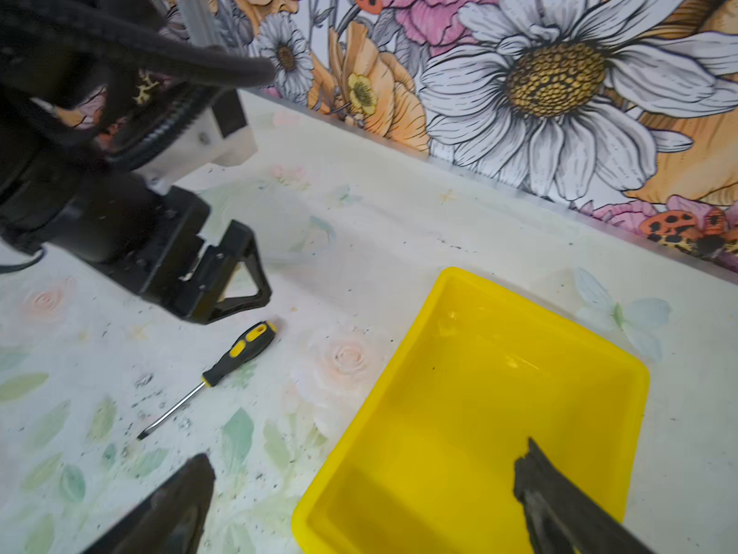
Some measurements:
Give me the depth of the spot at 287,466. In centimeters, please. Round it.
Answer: 27cm
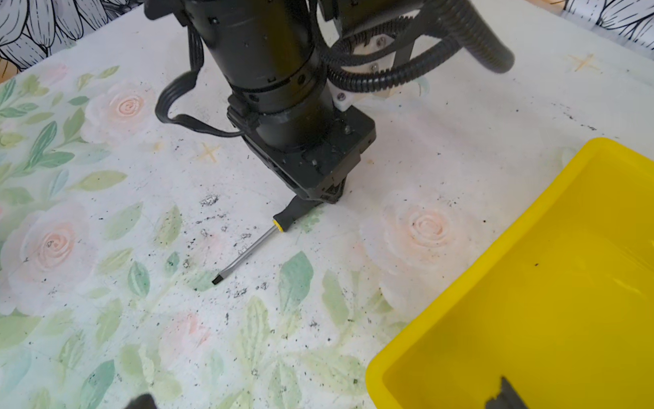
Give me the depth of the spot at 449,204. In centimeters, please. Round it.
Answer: 31cm
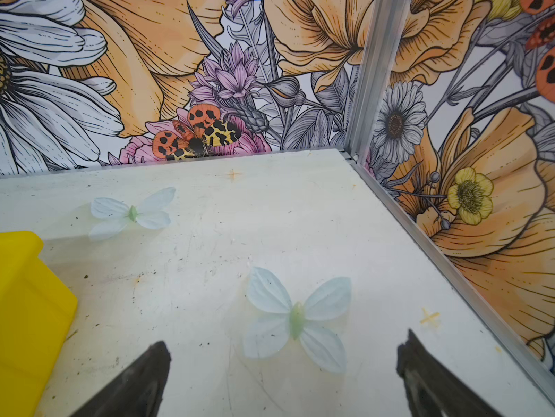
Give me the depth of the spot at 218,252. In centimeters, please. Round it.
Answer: 26cm
